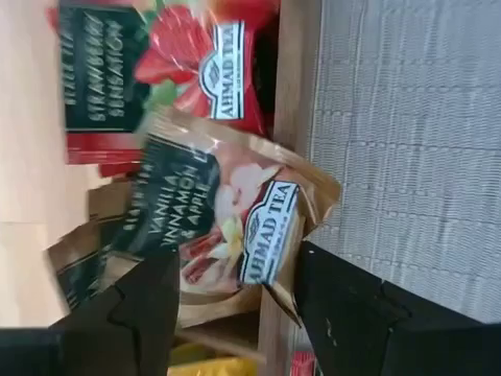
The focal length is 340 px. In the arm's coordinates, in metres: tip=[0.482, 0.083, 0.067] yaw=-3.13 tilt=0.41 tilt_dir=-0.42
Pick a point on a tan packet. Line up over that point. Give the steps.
Tan packet: pixel (229, 213)
Spot straight below the gripper: (234, 247)
Error right in the image ≈ -0.002 m
Error up in the image ≈ 0.012 m
Image right, in the arm's axes = (cos(yaw), sin(yaw)) = (cos(-3.13), sin(-3.13)) = (-1.000, -0.012)
Image up, in the arm's axes = (-sin(yaw), cos(yaw)) = (0.012, -1.000)
Move = error right × image right + error up × image up = -0.002 × (-1.000, -0.012) + 0.012 × (0.012, -1.000) = (0.002, -0.012) m
Goal = tip + move = (0.482, 0.083) + (0.002, -0.012) = (0.484, 0.071) m
Distance to move = √(0.002² + (-0.012)²) = 0.012 m
Lined up already (within 0.02 m)? 0.012 < 0.02, so yes
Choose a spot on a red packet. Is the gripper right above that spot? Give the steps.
Red packet: pixel (167, 62)
Spot straight below the gripper: (234, 247)
Error right in the image ≈ -0.027 m
Error up in the image ≈ 0.062 m
Image right, in the arm's axes = (cos(yaw), sin(yaw)) = (cos(-3.13), sin(-3.13)) = (-1.000, -0.012)
Image up, in the arm's axes = (-sin(yaw), cos(yaw)) = (0.012, -1.000)
Move = error right × image right + error up × image up = -0.027 × (-1.000, -0.012) + 0.062 × (0.012, -1.000) = (0.028, -0.062) m
Goal = tip + move = (0.482, 0.083) + (0.028, -0.062) = (0.510, 0.021) m
Distance to move = √(0.028² + (-0.062)²) = 0.068 m
Lined up (within 0.02 m)? 0.068 ≥ 0.02, so no
